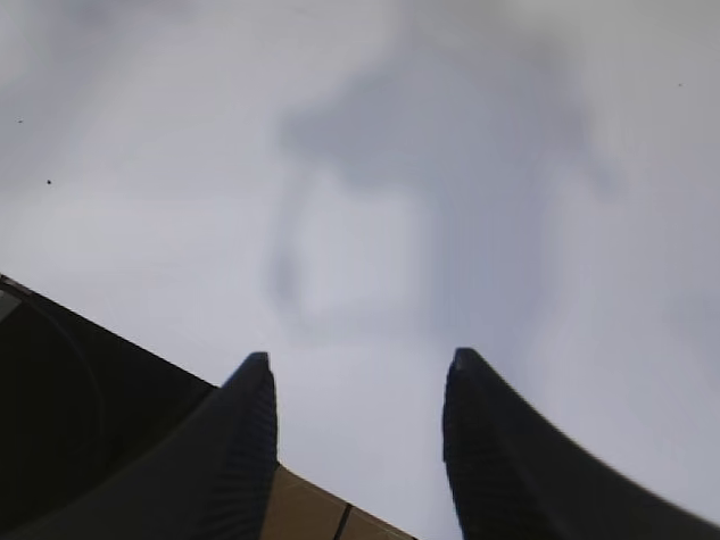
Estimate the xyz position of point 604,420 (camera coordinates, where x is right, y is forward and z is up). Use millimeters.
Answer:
(144, 334, -88)

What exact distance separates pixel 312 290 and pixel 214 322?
59 millimetres

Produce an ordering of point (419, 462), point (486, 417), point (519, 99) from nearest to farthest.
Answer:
1. point (486, 417)
2. point (519, 99)
3. point (419, 462)

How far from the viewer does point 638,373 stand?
33.0 centimetres

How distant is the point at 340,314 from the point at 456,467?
0.216 m

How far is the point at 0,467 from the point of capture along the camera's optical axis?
46.0cm

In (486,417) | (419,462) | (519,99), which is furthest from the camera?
(419,462)

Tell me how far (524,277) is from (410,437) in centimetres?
11.5

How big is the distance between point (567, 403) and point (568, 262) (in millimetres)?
83

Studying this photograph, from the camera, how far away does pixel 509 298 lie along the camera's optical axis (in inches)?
12.77

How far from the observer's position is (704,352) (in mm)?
329

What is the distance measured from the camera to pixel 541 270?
0.322 metres

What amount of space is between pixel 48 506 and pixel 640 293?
0.467m

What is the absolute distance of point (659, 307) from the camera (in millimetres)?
325

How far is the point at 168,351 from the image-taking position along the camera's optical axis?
32.7 centimetres

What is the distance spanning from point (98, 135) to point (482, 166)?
215 millimetres

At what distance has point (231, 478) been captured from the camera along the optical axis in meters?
0.085

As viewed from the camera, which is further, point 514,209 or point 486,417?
point 514,209

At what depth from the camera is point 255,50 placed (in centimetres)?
30.4

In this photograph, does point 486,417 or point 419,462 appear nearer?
point 486,417

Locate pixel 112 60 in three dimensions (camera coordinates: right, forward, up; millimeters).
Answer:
(-136, 305, 115)

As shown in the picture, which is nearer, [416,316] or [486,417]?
[486,417]

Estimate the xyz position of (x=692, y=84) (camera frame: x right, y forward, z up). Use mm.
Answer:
(184, 308, 103)
